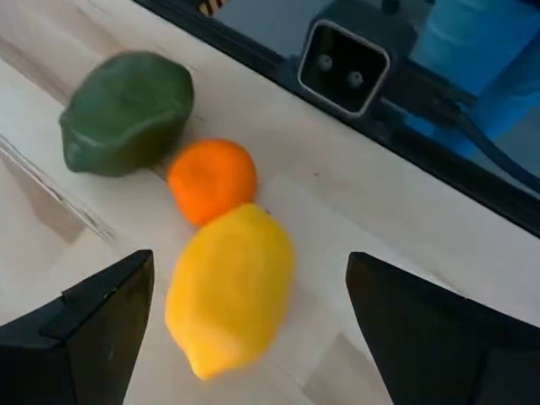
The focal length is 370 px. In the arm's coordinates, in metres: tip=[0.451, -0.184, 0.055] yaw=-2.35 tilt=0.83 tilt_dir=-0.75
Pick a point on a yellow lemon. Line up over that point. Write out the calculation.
Yellow lemon: at (228, 286)
Where the gripper would land: (256, 286)
Gap right in the image ≈ -0.010 m
Gap up in the image ≈ 0.000 m
Image right, in the arm's axes = (cos(yaw), sin(yaw)) = (cos(-2.35), sin(-2.35)) = (-0.703, -0.711)
Image up, in the arm's axes = (-sin(yaw), cos(yaw)) = (0.711, -0.703)
Move = gap right × image right + gap up × image up = -0.010 × (-0.703, -0.711) + 0.000 × (0.711, -0.703) = (0.007, 0.007) m
Goal = tip + move = (0.451, -0.184) + (0.007, 0.007) = (0.458, -0.177) m
Distance to move = √(0.007² + 0.007²) = 0.010 m
Already lined up (within 0.02 m)? 0.010 < 0.02, so yes
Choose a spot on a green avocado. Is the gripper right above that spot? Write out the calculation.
Green avocado: at (129, 113)
Where the gripper would land: (256, 286)
Gap right in the image ≈ -0.054 m
Gap up in the image ≈ 0.077 m
Image right, in the arm's axes = (cos(yaw), sin(yaw)) = (cos(-2.35), sin(-2.35)) = (-0.703, -0.711)
Image up, in the arm's axes = (-sin(yaw), cos(yaw)) = (0.711, -0.703)
Move = gap right × image right + gap up × image up = -0.054 × (-0.703, -0.711) + 0.077 × (0.711, -0.703) = (0.093, -0.016) m
Goal = tip + move = (0.451, -0.184) + (0.093, -0.016) = (0.544, -0.200) m
Distance to move = √(0.093² + (-0.016)²) = 0.094 m
Lined up (within 0.02 m)? 0.094 ≥ 0.02, so no
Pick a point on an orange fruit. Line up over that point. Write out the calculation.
Orange fruit: at (213, 179)
Where the gripper would land: (256, 286)
Gap right in the image ≈ -0.017 m
Gap up in the image ≈ 0.052 m
Image right, in the arm's axes = (cos(yaw), sin(yaw)) = (cos(-2.35), sin(-2.35)) = (-0.703, -0.711)
Image up, in the arm's axes = (-sin(yaw), cos(yaw)) = (0.711, -0.703)
Move = gap right × image right + gap up × image up = -0.017 × (-0.703, -0.711) + 0.052 × (0.711, -0.703) = (0.049, -0.024) m
Goal = tip + move = (0.451, -0.184) + (0.049, -0.024) = (0.500, -0.208) m
Distance to move = √(0.049² + (-0.024)²) = 0.055 m
Already lined up (within 0.02 m)? 0.055 ≥ 0.02, so no
